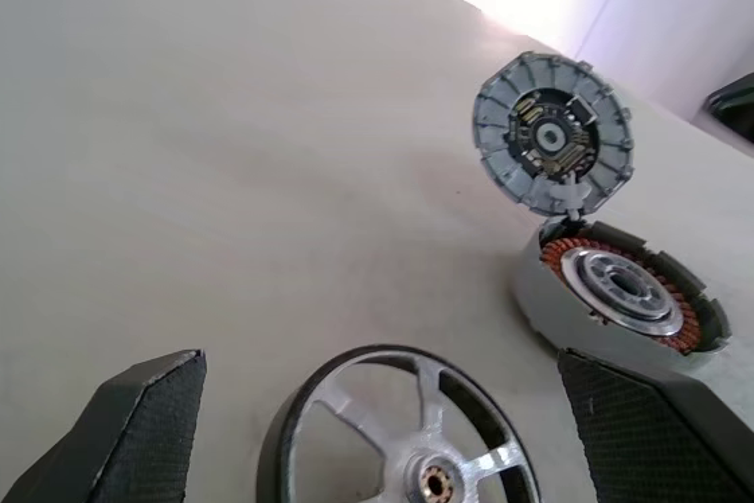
the lid seen at (553, 133) width across = 7.8 cm
range to the lid seen at (553, 133) = 25.1 cm
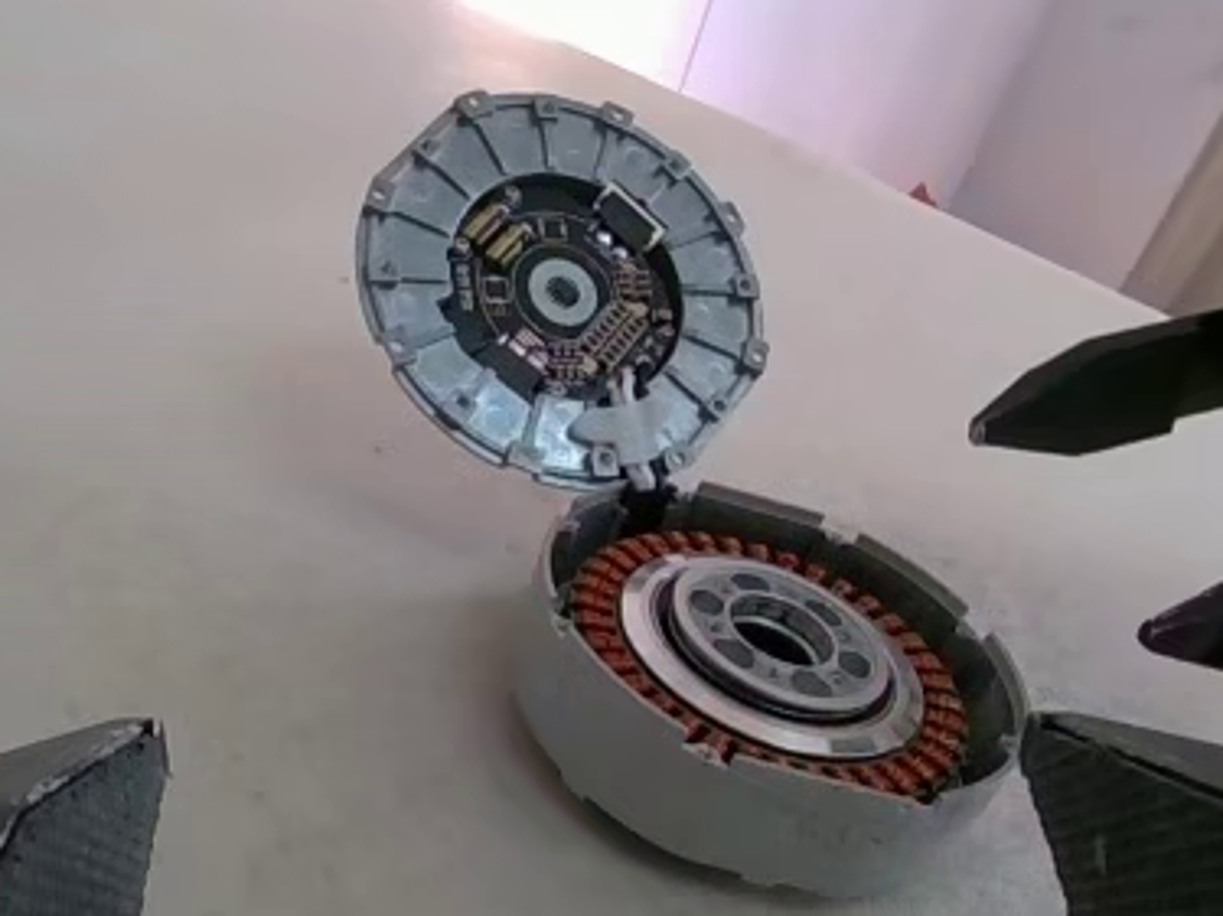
range to the lid seen at (559, 291) = 24.6 cm
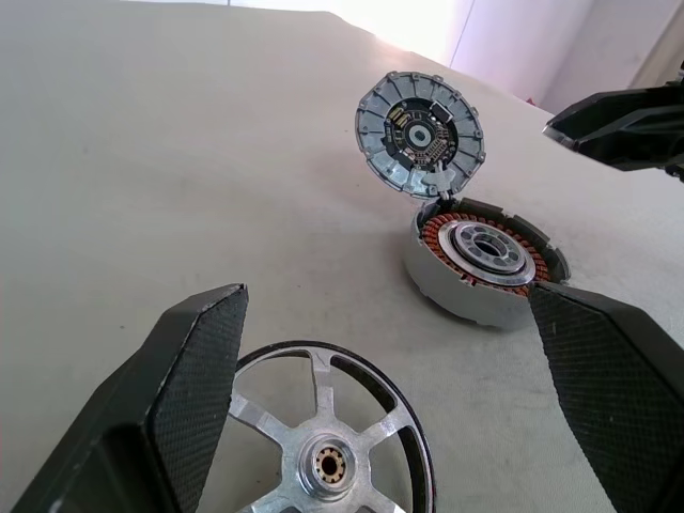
range to the lid seen at (419, 133) = 25.2 cm
